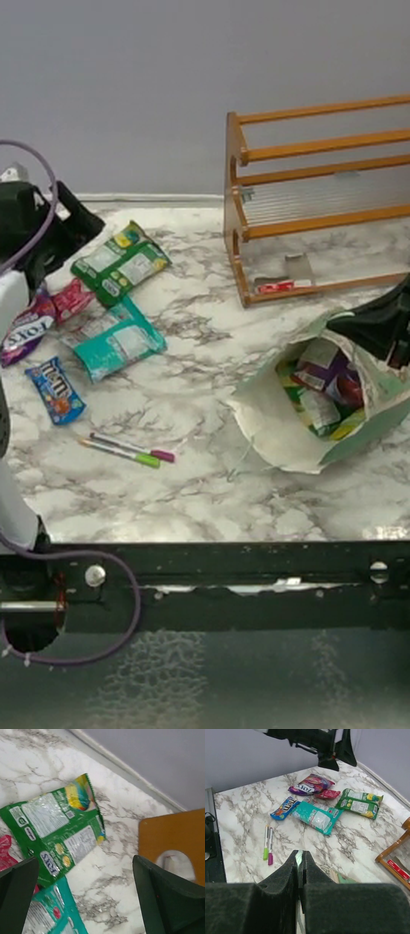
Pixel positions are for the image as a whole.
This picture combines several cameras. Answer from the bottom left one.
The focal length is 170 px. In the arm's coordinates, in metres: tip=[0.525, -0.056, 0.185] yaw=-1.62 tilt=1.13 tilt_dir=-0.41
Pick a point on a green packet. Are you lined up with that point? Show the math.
Green packet: pixel (56, 833)
Going straight down, the gripper lands at: (28, 859)
Offset right in the image ~ 0.034 m
Offset up in the image ~ 0.042 m
Image right, in the arm's axes = (cos(yaw), sin(yaw)) = (cos(-1.62), sin(-1.62)) = (-0.049, -0.999)
Image up, in the arm's axes = (-sin(yaw), cos(yaw)) = (0.999, -0.049)
Move = offset right * image right + offset up * image up = 0.034 * (-0.049, -0.999) + 0.042 * (0.999, -0.049) = (0.040, -0.036) m
Goal = tip + move = (0.525, -0.056) + (0.040, -0.036) = (0.565, -0.092) m
Length of the move = sqrt(0.040**2 + (-0.036)**2) = 0.054 m
Lined up (within 0.02 m)? 0.054 >= 0.02, so no
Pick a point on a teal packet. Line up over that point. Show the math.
Teal packet: pixel (50, 919)
Going straight down, the gripper lands at: (28, 859)
Offset right in the image ~ 0.026 m
Offset up in the image ~ -0.088 m
Image right, in the arm's axes = (cos(yaw), sin(yaw)) = (cos(-1.62), sin(-1.62)) = (-0.049, -0.999)
Image up, in the arm's axes = (-sin(yaw), cos(yaw)) = (0.999, -0.049)
Move = offset right * image right + offset up * image up = 0.026 * (-0.049, -0.999) + (-0.088) * (0.999, -0.049) = (-0.089, -0.022) m
Goal = tip + move = (0.525, -0.056) + (-0.089, -0.022) = (0.436, -0.078) m
Length of the move = sqrt((-0.089)**2 + (-0.022)**2) = 0.092 m
Lined up before moving (within 0.02 m)? 0.092 >= 0.02, so no
